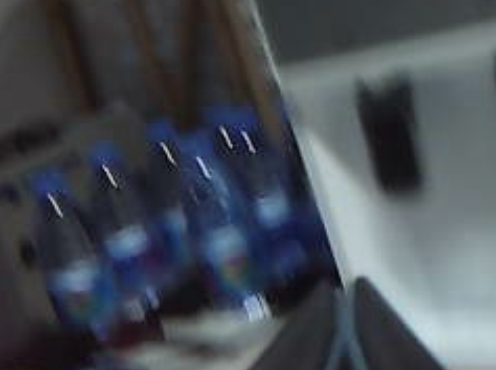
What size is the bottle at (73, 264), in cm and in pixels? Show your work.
Real size ≈ 17.1 cm
Endpoints: (41, 173), (100, 340)
Size in the image = √((100 − 41)² + (340 − 173)²) = 177 px
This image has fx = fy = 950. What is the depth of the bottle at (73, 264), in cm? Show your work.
Depth = focal length × real size ÷ size in the image = 950 × 17.1 ÷ 177 = 91.8 cm
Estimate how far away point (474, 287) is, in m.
0.682
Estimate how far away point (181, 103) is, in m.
2.662
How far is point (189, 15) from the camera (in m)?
2.562
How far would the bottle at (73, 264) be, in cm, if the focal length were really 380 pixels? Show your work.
Depth = focal length × real size ÷ size in the image = 380 × 17.1 ÷ 177 = 36.7 cm
